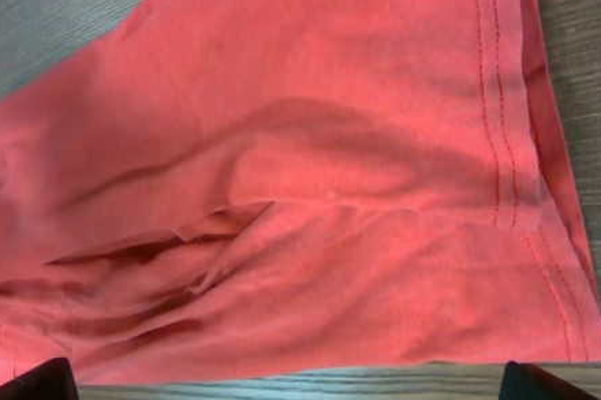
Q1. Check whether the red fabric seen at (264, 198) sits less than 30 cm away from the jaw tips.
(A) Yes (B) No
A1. A

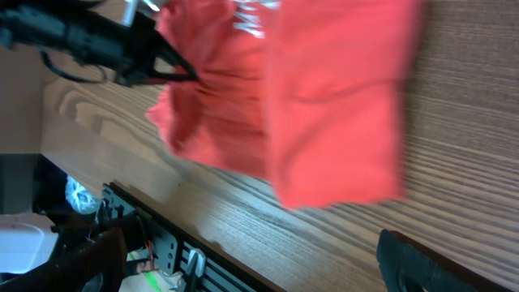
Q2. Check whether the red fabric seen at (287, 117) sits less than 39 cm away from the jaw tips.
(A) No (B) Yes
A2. B

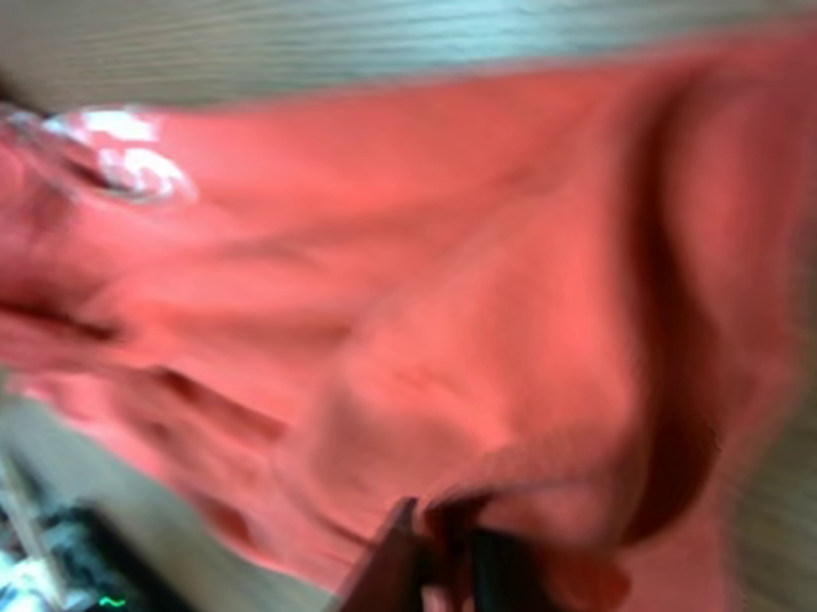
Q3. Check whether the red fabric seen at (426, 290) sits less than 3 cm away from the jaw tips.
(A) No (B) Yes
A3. A

